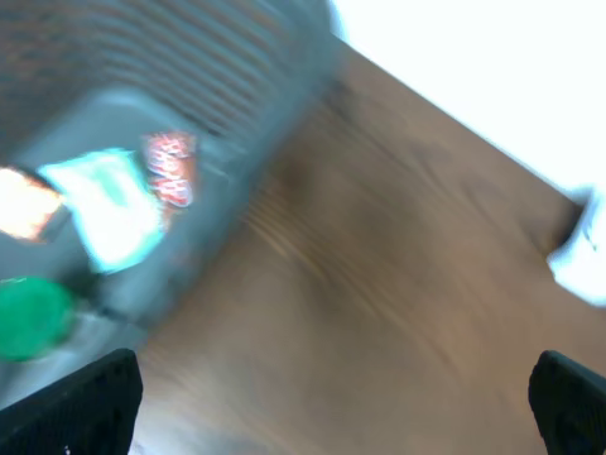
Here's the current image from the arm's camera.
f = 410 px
How far away from the viewer does the spot at pixel (345, 344) sit? A rough figure will do.
=> Around 48 cm.
Compare the depth of the spot at pixel (54, 61) and the spot at pixel (302, 180). Which is farther?
=> The spot at pixel (302, 180).
depth of the spot at pixel (340, 408)
A rough figure will do.
=> Around 46 cm.
Find the depth of the spot at pixel (552, 108). A rough figure will do.
=> Around 53 cm.
If I'm looking through this camera, how far away is the spot at pixel (144, 168)? A rough figure will do.
=> Around 48 cm.
Tell me the distance between the camera and the spot at pixel (338, 109). A rough figure will do.
=> Around 61 cm.
